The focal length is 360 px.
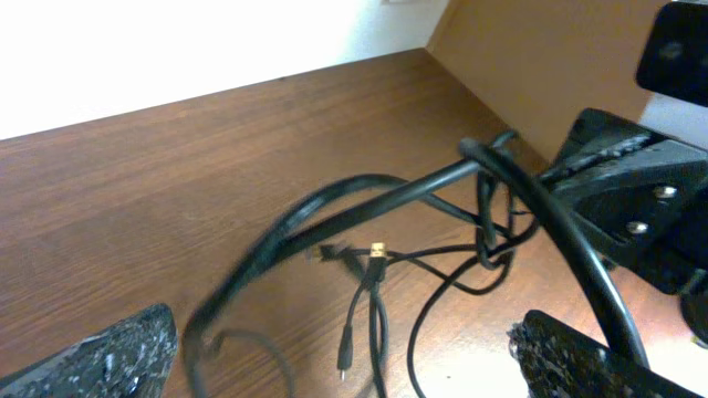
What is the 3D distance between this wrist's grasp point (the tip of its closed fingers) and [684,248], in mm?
183

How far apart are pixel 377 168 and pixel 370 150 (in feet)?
0.127

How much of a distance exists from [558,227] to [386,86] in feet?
2.319

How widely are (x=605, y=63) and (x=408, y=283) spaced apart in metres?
0.561

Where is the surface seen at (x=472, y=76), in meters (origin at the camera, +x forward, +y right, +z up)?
(0.861, 0.284, 0.296)

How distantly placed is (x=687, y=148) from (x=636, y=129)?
0.023 m

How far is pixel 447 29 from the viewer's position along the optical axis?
0.866 metres

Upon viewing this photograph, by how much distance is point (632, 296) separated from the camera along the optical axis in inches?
25.07

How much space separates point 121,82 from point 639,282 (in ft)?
3.020

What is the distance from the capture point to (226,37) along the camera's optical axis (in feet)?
1.720

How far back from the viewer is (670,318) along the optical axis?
0.636 m

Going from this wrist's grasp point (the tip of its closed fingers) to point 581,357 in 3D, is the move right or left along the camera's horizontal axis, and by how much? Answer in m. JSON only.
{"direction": "right", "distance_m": 0.047}

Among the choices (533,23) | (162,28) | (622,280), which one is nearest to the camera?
(162,28)

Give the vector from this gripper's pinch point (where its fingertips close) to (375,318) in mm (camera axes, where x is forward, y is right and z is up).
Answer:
(359, 27, -117)

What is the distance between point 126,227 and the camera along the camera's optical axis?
0.420 m

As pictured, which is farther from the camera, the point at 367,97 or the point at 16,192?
the point at 367,97

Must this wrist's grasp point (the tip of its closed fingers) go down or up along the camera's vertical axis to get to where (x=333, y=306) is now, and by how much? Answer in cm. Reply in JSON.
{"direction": "down", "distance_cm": 9.9}

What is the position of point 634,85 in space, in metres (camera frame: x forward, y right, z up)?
(0.639, 0.503, 0.205)

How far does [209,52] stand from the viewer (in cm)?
52.6

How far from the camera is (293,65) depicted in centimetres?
66.1

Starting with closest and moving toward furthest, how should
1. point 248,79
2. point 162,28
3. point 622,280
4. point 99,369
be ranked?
point 99,369 < point 162,28 < point 248,79 < point 622,280

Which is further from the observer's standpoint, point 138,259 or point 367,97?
point 367,97

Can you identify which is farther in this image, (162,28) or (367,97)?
(367,97)

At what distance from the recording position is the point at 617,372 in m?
0.064

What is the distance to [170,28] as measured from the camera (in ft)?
1.512

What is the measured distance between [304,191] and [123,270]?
0.246 meters

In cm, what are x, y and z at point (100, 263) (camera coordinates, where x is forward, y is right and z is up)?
(38.8, -27.8, -7.0)
